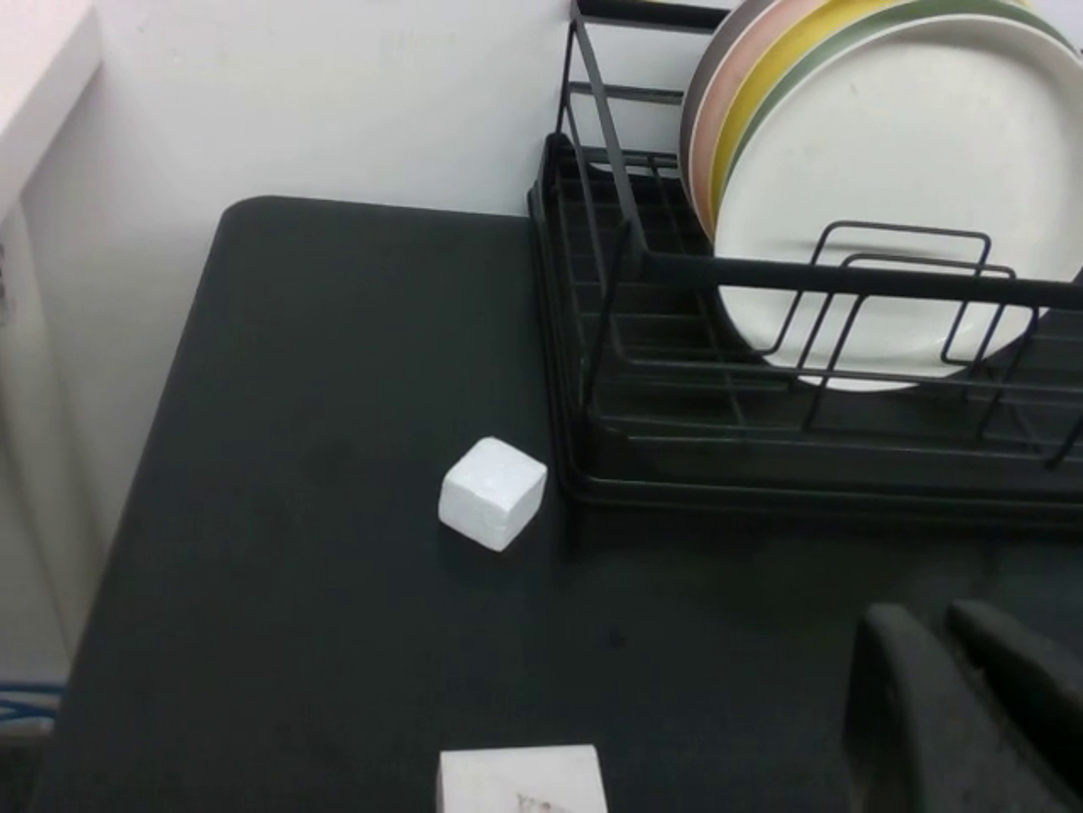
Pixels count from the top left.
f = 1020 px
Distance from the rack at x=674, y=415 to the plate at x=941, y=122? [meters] The Euclidean distance from the plate at x=941, y=122 to the rack at x=674, y=415 measures 0.203 meters.
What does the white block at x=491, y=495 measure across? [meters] The white block at x=491, y=495 has a width of 0.043 meters.
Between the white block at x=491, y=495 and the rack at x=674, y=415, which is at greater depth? For the white block at x=491, y=495 versus the rack at x=674, y=415, the deeper object is the rack.
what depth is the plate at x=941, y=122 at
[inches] The plate at x=941, y=122 sits 20.8 inches from the camera.
